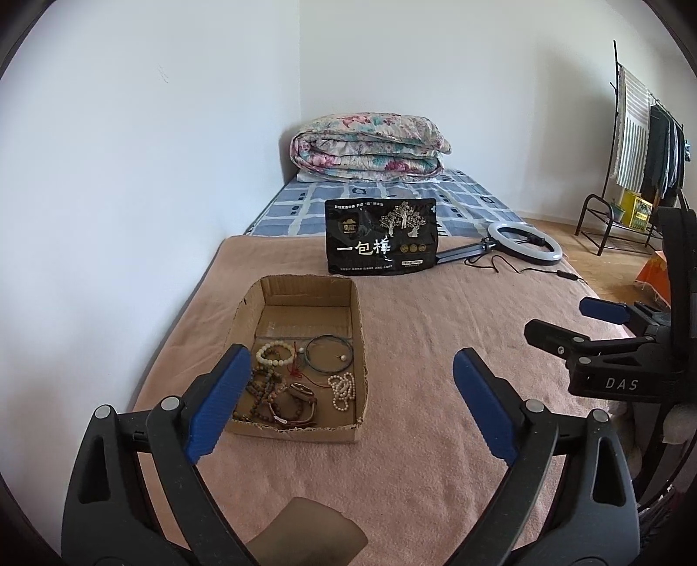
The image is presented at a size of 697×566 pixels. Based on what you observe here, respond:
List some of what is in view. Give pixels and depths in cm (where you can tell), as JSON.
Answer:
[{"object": "ring light", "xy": [525, 242]}, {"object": "watch", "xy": [303, 392], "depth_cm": 29.9}, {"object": "white pearl strand", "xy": [342, 391]}, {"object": "clothes rack", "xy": [615, 116]}, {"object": "cream bead bracelet", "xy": [275, 354]}, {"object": "open cardboard box", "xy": [358, 335], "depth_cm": 35.4}]

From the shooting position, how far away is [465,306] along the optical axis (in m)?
0.47

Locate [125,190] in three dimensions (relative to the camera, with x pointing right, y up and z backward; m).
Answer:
(-0.349, 0.130, -0.295)

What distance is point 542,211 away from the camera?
171.6 cm

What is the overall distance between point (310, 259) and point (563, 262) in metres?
0.72

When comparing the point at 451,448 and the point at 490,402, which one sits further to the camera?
the point at 451,448

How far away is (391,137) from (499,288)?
0.85 meters

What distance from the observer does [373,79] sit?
1.31m

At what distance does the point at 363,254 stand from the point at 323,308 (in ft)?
0.47

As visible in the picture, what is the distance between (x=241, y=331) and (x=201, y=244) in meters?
0.30

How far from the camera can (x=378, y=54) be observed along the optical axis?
1.21 m

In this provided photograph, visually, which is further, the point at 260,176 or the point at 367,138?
the point at 367,138

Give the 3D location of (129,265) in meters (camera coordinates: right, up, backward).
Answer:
(-0.349, 0.014, -0.321)

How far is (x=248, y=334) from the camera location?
383mm

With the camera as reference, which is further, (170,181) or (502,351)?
(170,181)

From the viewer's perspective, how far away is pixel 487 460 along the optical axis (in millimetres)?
233

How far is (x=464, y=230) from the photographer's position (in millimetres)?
778

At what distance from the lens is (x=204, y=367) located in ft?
1.14
